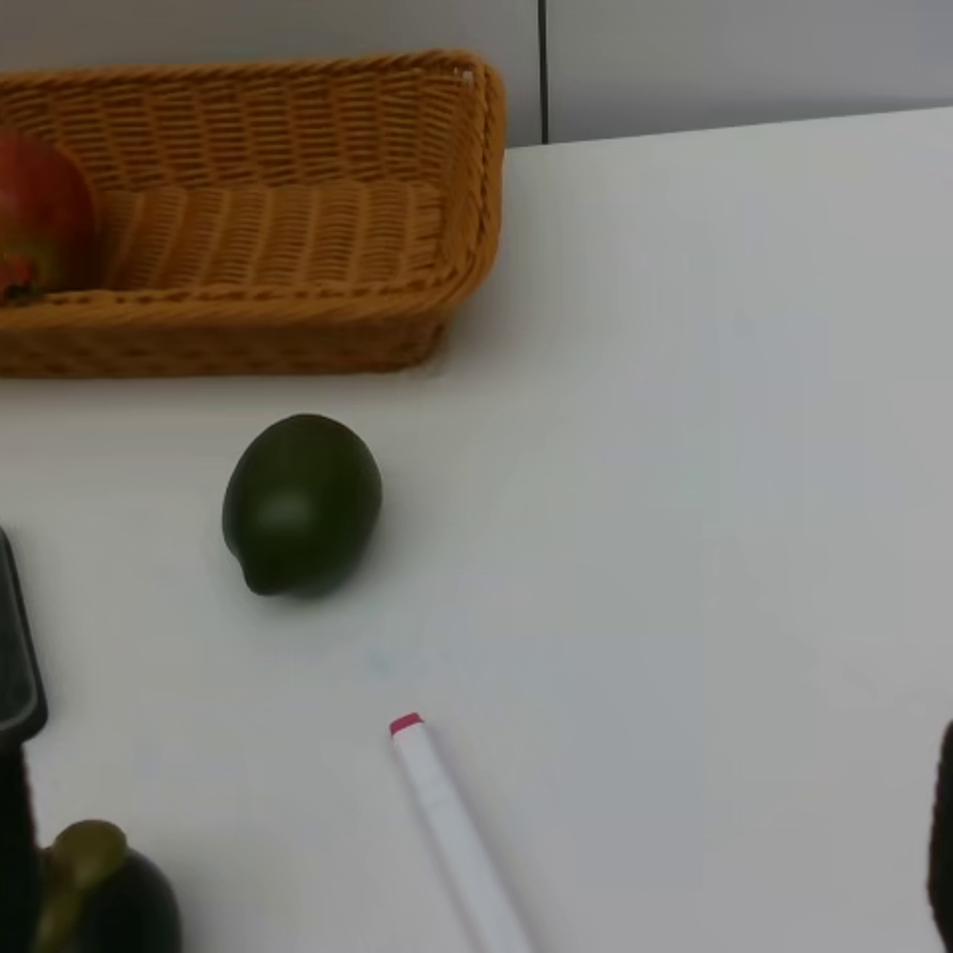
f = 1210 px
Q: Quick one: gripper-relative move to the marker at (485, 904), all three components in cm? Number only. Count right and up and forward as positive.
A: [1.3, -18.8, 19.2]
